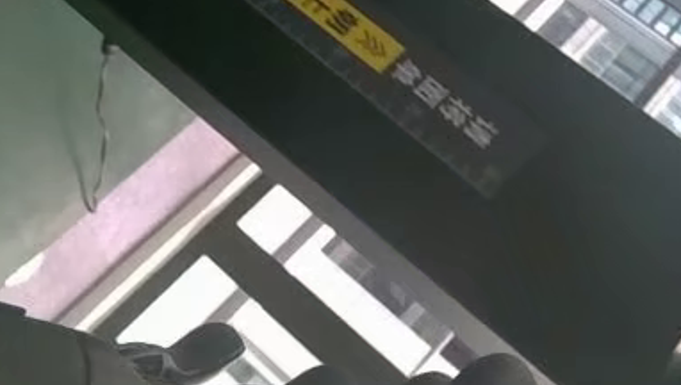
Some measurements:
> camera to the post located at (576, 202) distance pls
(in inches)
11.8 in.
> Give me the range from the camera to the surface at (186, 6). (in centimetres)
33.2 cm.
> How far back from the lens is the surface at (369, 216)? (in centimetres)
29.3 cm.
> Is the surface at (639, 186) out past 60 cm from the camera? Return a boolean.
False
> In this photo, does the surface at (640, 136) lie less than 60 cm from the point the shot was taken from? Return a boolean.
True
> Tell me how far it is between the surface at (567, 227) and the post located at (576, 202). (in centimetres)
1.1 cm.
